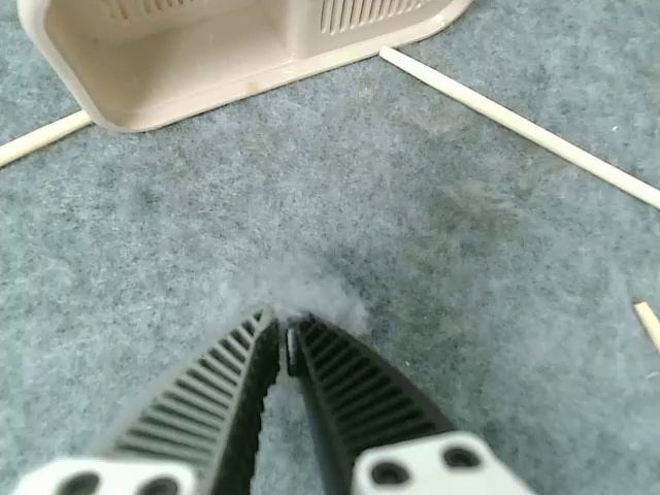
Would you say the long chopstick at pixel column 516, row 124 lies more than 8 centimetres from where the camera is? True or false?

True.

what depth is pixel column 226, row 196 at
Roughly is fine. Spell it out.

Seventeen centimetres.

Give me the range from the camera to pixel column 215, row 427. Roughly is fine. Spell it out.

Nine centimetres.

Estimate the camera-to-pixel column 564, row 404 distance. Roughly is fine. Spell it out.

Sixteen centimetres.

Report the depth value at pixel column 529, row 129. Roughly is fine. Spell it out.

Eighteen centimetres.

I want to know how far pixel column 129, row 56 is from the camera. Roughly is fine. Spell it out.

Seventeen centimetres.

